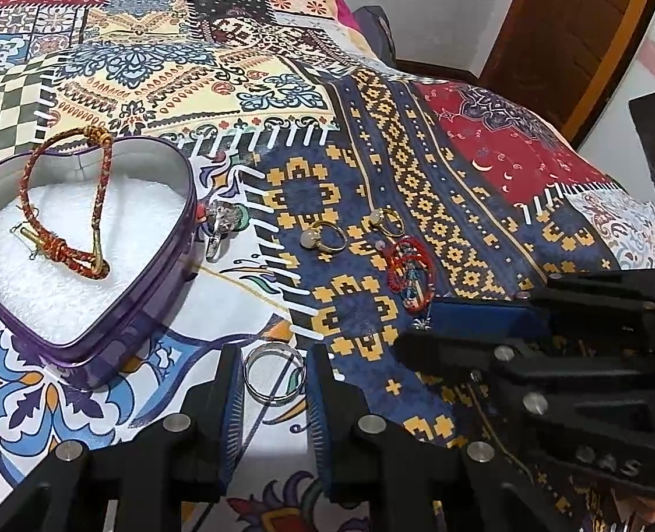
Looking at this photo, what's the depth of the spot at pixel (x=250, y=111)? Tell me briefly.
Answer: Its depth is about 17.7 centimetres.
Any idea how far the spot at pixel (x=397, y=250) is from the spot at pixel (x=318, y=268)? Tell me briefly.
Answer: Somewhere around 4.7 centimetres.
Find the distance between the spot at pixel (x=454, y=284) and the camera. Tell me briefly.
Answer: About 17.9 centimetres.
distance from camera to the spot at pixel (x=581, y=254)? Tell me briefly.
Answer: Depth: 16.5 centimetres.
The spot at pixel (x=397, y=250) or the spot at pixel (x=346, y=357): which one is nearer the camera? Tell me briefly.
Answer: Going with the spot at pixel (x=346, y=357).
